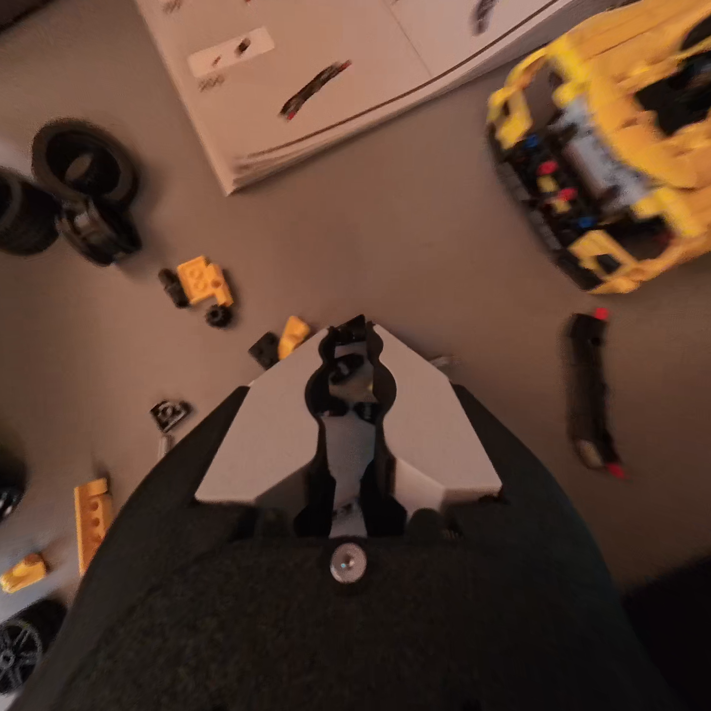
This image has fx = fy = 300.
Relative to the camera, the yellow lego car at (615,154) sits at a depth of 12.3 centimeters.
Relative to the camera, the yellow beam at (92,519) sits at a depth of 14.9 centimeters.
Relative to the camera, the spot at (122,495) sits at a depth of 15.8 centimeters.
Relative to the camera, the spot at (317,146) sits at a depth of 17.6 centimeters.
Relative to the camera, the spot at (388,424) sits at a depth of 8.1 centimeters.
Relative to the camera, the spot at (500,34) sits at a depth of 17.3 centimeters.
